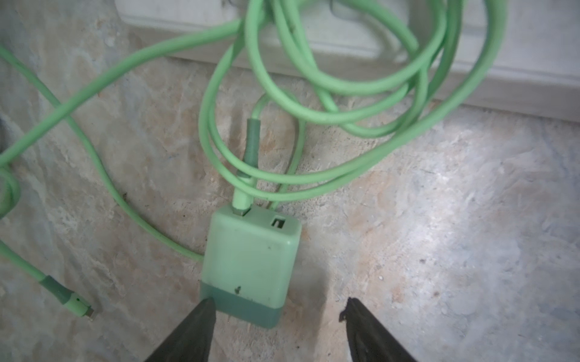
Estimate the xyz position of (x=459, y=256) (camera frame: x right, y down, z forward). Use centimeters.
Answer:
(8.9, 3.1, 10.1)

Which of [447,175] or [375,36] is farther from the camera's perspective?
[447,175]

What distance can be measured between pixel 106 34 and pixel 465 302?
239mm

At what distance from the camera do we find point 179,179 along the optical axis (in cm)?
11.8

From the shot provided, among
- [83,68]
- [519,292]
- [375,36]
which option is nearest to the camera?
[375,36]

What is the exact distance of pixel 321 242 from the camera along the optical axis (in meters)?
0.11

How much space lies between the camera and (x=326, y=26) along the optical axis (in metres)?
0.07

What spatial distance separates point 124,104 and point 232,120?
6.7cm

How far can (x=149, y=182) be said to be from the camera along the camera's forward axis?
121 mm

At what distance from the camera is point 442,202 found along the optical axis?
0.10 meters

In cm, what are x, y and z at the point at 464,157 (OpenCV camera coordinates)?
(8.8, -1.4, 9.8)

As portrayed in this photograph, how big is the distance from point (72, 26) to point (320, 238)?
0.19m

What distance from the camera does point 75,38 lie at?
12.1 cm

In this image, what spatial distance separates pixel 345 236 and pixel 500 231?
73mm

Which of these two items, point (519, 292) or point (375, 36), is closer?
point (375, 36)

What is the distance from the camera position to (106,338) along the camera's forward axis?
5.26 inches

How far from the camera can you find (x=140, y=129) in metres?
0.12

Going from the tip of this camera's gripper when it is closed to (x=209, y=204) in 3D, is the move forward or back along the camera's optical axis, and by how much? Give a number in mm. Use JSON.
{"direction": "forward", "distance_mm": 22}

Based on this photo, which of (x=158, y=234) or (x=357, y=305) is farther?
(x=158, y=234)

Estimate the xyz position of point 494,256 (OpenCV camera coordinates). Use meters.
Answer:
(0.104, 0.031, 0.099)

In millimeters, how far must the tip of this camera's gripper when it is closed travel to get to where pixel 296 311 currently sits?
25

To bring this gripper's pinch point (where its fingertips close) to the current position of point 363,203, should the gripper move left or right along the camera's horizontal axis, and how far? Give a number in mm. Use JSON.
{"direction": "right", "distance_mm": 42}

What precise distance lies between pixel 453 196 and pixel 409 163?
26 mm

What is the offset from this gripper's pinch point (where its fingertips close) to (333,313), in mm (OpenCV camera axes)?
(28, 13, 16)

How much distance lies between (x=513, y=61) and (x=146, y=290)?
200 millimetres

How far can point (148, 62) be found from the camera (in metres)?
0.12

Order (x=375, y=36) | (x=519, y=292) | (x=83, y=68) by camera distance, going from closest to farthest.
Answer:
(x=375, y=36)
(x=519, y=292)
(x=83, y=68)
